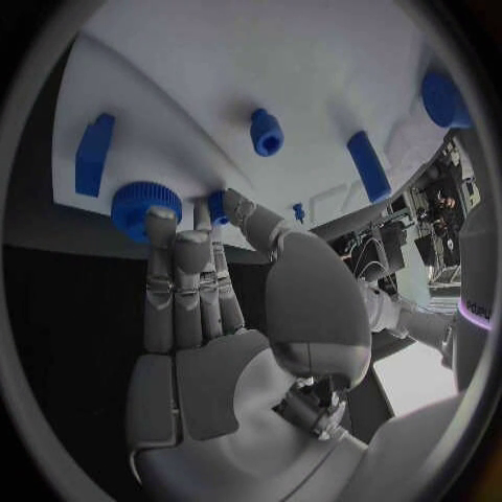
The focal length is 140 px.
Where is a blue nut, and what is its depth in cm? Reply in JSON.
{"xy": [267, 132], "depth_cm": 4.5}
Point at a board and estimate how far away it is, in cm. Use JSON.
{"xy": [209, 94], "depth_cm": 3.9}
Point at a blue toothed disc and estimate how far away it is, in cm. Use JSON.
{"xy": [136, 207], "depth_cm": 8.1}
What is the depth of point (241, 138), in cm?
6.2
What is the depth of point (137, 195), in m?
0.076
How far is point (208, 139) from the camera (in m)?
0.071
